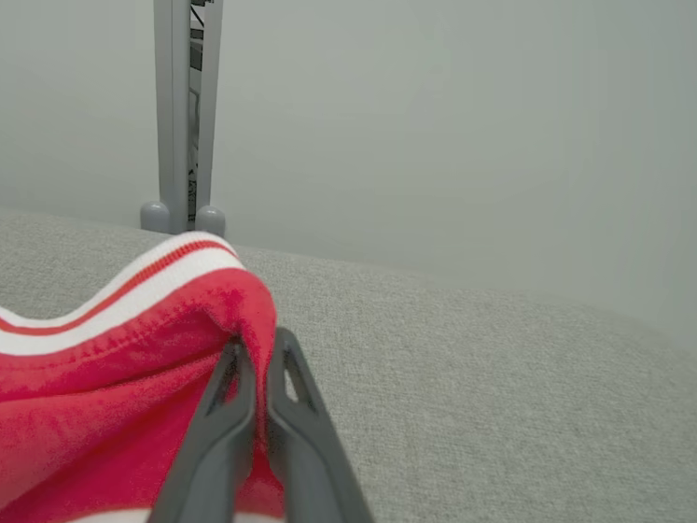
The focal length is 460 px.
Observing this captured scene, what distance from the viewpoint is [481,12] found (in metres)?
0.502

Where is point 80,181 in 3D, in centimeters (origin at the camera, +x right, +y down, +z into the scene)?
(-33.6, -10.4, 53.7)

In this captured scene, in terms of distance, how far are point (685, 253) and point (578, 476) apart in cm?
56.6

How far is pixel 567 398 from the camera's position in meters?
0.265

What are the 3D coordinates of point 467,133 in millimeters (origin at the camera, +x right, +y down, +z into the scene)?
(129, -143, 565)

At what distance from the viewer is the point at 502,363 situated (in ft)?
0.899

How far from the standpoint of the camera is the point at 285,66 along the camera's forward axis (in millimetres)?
510

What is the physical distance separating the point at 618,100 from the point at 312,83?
32.4cm

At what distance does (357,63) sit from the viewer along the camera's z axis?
1.690 ft

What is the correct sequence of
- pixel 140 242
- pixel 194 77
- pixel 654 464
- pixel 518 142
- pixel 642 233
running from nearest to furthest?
pixel 654 464, pixel 140 242, pixel 194 77, pixel 518 142, pixel 642 233

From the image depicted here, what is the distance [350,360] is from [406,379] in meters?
0.029

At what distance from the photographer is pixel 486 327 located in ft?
0.998

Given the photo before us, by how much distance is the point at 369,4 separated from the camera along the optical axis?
486 millimetres

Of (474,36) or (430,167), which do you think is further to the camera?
(430,167)

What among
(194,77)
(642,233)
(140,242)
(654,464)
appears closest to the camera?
(654,464)

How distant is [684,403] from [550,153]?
1.166 ft

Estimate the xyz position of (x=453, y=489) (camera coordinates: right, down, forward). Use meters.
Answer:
(0.042, 0.093, 0.190)

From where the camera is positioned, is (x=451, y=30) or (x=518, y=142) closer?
(x=451, y=30)

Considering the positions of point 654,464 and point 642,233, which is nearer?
point 654,464

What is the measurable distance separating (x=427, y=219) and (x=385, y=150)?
10.7 centimetres

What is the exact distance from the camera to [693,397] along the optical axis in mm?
304

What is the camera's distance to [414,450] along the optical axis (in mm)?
201

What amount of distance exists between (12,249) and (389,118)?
41.7 centimetres
